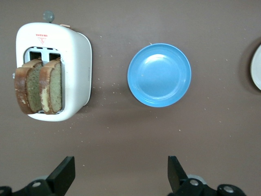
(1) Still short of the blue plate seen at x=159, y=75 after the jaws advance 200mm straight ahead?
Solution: yes
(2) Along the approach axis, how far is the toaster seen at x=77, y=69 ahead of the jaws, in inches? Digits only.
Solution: 8.2
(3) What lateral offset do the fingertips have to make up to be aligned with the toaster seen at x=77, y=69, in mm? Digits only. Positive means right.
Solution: -115
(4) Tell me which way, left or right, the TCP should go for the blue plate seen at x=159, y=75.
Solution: right
